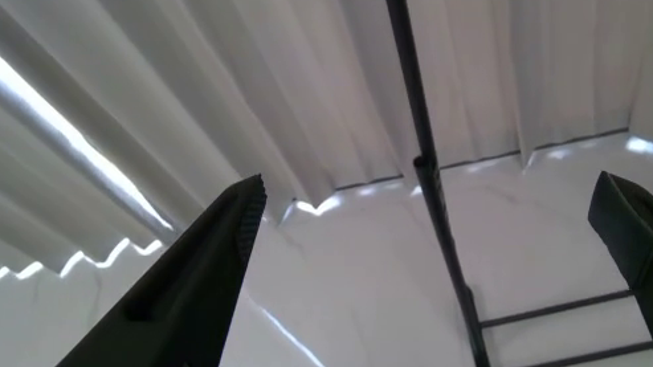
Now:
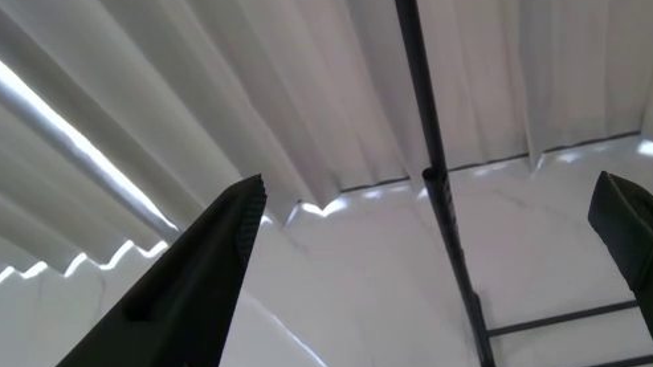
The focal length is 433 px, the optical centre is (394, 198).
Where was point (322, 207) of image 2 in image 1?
[316, 205]
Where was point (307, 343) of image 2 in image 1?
[304, 338]
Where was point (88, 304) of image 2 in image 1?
[84, 303]
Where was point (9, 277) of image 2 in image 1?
[4, 278]
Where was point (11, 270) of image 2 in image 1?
[6, 271]
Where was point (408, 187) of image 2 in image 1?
[402, 184]
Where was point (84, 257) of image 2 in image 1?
[80, 256]
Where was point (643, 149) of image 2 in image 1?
[631, 145]
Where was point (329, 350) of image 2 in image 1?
[325, 345]
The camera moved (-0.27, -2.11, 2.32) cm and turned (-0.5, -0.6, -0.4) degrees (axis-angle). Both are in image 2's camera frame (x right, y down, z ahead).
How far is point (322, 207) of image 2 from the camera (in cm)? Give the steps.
Same point in image 1: (316, 205)
Lens distortion: small
With the camera's turn undone = (316, 205) rotated by (0.5, 0.6, 0.4) degrees = (321, 201)
Shift in y = 201 - 207 = -6 px, too small to triangulate
Estimated depth ~ 157.7 cm
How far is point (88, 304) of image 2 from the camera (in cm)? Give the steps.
Same point in image 1: (84, 303)
Lens distortion: small
With the camera's turn undone = (84, 303) rotated by (0.5, 0.6, 0.4) degrees = (91, 296)
Shift in y = 296 - 304 = -8 px, too small to triangulate
Estimated depth ~ 157.5 cm
